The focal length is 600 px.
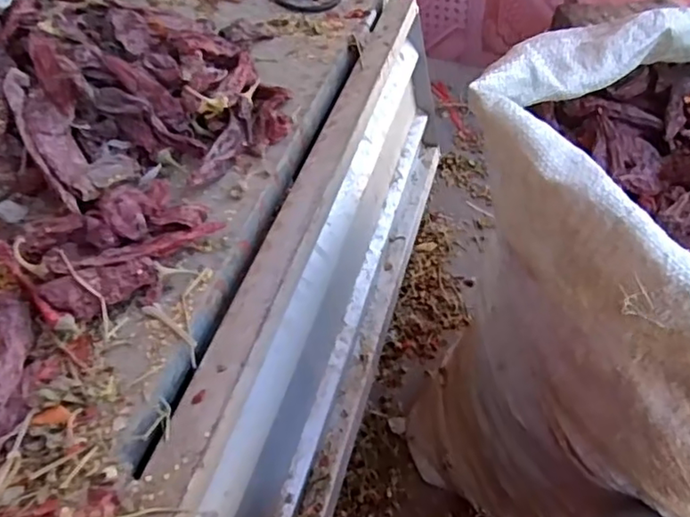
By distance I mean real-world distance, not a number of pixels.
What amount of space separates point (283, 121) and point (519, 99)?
28.1 cm

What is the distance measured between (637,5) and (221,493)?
132.9 centimetres

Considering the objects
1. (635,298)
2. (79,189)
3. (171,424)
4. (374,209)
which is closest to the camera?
(635,298)

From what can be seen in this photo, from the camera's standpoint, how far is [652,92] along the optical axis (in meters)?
0.564

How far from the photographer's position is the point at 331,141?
64.5 cm

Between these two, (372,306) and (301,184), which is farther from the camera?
(372,306)

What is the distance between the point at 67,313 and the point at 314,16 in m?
0.507

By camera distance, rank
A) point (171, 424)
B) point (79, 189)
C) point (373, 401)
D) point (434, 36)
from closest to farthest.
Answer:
point (171, 424), point (79, 189), point (373, 401), point (434, 36)

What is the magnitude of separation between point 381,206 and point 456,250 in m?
0.480

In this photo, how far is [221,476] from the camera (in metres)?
0.485

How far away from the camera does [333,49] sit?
743 mm

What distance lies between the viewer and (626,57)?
428 mm

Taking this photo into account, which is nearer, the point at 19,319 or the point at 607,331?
the point at 607,331

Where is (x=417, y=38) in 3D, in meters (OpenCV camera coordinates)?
(0.107, -0.321, 0.862)

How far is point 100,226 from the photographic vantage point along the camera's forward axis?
51.9cm

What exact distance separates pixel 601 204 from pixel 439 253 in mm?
950

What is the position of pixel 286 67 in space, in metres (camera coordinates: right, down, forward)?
(-0.066, -0.225, 0.712)

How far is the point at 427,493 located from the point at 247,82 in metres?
0.694

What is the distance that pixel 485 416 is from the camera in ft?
2.630

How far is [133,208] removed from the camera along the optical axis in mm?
515

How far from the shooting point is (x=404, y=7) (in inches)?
32.07

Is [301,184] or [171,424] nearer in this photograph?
[171,424]

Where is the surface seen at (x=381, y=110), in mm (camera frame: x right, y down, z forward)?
(50, -194, 783)
